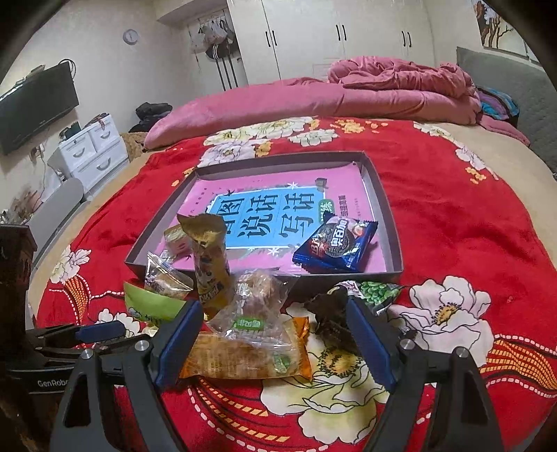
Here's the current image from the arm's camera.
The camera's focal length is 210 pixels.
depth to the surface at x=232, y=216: 28.3 cm
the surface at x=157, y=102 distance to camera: 184.9 cm
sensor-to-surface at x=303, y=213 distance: 25.9 cm
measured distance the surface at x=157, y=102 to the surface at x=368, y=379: 289.8 cm
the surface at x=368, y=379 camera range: 11.8 cm
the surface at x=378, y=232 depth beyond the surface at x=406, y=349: 14.5 cm
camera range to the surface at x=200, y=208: 31.6 cm
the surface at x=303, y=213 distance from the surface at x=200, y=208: 16.2 cm
